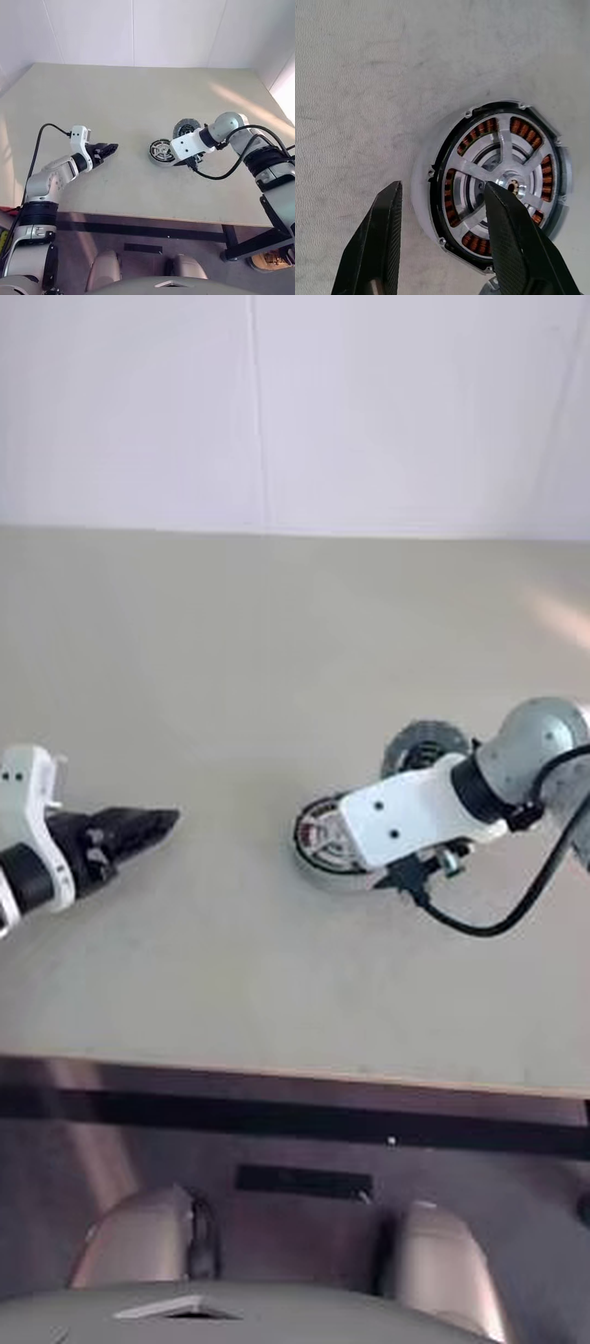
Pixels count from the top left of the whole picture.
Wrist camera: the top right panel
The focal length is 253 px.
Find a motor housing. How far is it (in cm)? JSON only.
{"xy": [428, 193], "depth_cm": 13.7}
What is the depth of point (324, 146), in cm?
13.8
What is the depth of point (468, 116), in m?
0.140
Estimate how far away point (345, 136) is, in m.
0.141
